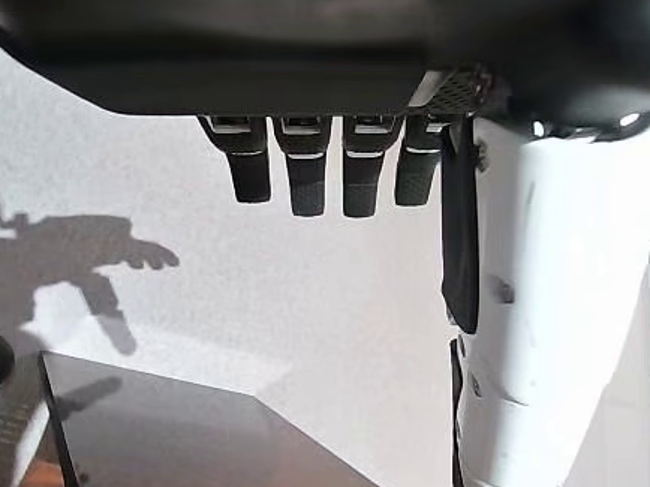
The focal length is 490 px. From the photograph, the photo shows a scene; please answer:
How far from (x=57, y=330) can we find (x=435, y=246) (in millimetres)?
650

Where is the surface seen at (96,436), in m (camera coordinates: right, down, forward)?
(-0.150, 0.127, 0.321)

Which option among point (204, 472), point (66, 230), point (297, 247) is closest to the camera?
point (204, 472)

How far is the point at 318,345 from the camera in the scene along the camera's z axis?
74.4 centimetres

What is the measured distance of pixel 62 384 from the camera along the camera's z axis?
425mm

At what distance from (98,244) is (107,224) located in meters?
0.027

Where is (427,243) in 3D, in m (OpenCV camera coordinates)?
(0.198, 0.001, 0.926)

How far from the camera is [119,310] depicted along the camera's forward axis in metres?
0.582

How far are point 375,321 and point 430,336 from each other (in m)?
0.139

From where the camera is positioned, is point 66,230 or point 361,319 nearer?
point 66,230

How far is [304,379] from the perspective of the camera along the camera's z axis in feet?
2.364

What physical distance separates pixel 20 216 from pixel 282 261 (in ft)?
1.092

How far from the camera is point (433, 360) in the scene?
0.889 metres

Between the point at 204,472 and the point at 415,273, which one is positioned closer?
the point at 204,472

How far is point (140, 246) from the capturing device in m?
0.606

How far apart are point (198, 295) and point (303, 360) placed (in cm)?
18.9

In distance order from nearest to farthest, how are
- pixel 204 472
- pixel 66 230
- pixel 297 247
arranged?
pixel 204 472 < pixel 66 230 < pixel 297 247

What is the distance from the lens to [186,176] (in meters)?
0.656

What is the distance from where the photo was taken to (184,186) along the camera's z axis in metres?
0.653

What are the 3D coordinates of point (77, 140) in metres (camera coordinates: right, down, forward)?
(-0.293, -0.122, 0.580)

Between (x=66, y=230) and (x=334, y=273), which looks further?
(x=334, y=273)

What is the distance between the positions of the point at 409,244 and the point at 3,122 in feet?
2.080

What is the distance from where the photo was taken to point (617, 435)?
49.97 inches
